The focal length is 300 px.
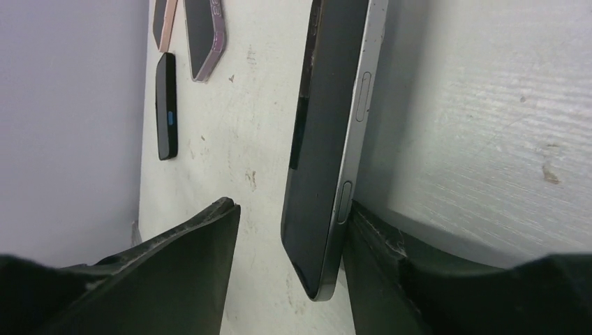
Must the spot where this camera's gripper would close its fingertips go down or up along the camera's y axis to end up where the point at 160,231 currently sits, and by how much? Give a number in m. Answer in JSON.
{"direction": "down", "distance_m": 0.093}

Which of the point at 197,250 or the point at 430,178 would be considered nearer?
the point at 197,250

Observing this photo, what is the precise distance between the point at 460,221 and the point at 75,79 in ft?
2.373

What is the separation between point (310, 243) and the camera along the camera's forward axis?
13.6 cm

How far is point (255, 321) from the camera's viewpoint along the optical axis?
0.779ft

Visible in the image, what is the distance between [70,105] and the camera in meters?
0.608

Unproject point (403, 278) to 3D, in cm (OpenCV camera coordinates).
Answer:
(2.4, 2.5, 6.7)

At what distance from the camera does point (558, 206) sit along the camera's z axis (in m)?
0.085

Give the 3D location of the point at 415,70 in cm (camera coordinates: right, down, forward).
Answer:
(4.9, -3.9, 12.1)

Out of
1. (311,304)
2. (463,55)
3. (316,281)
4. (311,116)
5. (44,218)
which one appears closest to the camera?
(463,55)

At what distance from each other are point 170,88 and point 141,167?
1.245ft

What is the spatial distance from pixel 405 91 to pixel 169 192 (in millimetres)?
423

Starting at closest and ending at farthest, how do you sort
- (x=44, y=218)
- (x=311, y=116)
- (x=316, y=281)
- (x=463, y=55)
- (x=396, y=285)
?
(x=396, y=285)
(x=463, y=55)
(x=316, y=281)
(x=311, y=116)
(x=44, y=218)

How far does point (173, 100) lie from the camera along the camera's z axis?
1.387 ft

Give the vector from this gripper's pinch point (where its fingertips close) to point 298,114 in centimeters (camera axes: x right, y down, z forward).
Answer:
(0.6, -4.7, 1.6)

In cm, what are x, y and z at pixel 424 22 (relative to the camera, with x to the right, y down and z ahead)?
(5.1, -5.6, 11.7)

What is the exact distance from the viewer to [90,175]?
2.212 ft

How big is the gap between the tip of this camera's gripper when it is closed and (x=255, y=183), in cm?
8.9

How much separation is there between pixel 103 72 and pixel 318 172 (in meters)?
0.659

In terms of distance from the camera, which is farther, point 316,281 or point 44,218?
point 44,218

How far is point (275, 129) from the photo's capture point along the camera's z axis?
0.210m

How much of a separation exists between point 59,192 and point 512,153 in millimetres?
806

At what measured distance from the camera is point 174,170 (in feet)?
1.452

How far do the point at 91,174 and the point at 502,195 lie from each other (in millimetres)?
777

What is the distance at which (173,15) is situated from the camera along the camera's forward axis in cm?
42.7

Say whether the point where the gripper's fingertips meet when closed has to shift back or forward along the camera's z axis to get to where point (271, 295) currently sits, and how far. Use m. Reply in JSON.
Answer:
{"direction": "forward", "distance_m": 0.067}

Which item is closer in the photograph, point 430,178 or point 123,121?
point 430,178
